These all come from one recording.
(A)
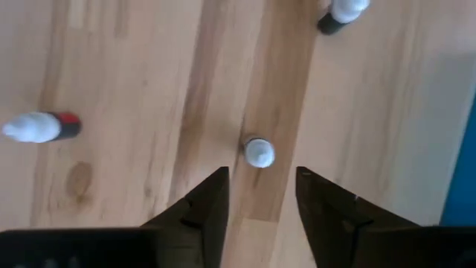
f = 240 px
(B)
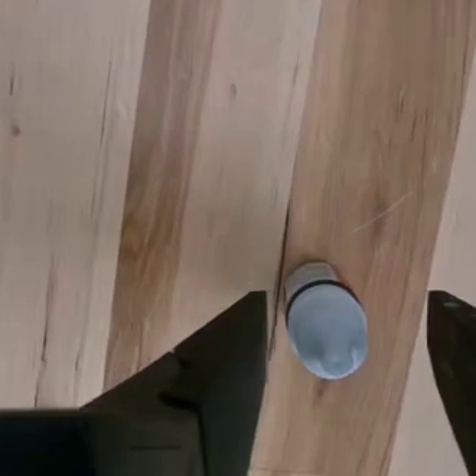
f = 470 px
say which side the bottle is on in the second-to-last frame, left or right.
left

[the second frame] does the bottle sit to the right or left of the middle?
right

